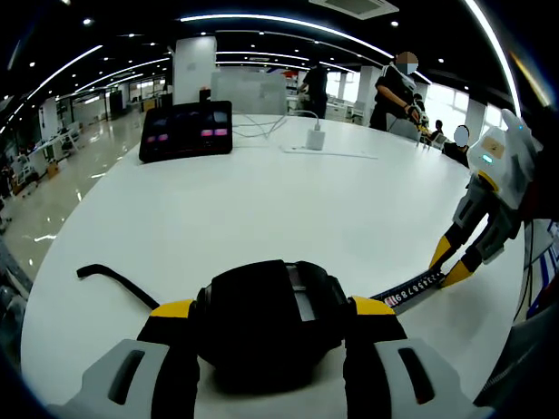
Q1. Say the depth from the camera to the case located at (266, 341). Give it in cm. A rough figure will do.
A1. 6 cm

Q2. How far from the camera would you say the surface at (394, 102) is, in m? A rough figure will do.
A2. 1.09 m

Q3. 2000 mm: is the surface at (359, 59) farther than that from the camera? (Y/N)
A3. Y

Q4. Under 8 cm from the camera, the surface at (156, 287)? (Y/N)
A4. N

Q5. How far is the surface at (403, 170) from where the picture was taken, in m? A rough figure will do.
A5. 0.50 m

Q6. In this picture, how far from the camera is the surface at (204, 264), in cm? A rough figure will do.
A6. 18 cm

